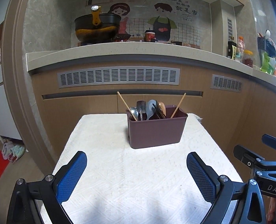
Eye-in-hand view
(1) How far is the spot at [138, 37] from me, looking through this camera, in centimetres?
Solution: roughly 92.0 centimetres
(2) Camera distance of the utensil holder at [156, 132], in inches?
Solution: roughly 14.1 inches
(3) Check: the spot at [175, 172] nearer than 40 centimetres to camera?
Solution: yes
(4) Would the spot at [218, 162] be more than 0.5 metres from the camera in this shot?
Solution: no
